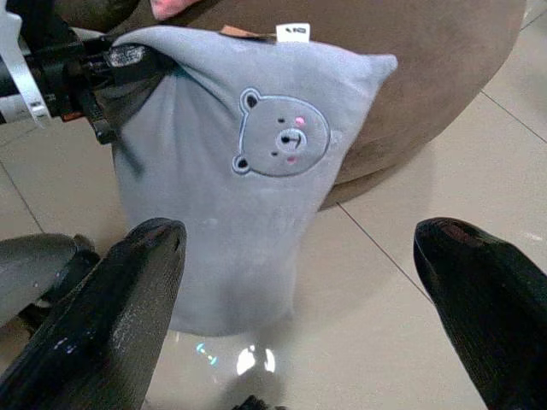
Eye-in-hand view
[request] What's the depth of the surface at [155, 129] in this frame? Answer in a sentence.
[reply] Its depth is about 32 cm.
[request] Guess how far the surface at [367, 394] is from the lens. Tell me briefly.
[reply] 67 cm.
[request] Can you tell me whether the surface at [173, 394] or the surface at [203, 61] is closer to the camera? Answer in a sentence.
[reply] It's the surface at [203, 61].
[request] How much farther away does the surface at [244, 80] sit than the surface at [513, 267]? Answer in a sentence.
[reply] The surface at [244, 80] is 21 cm farther back.
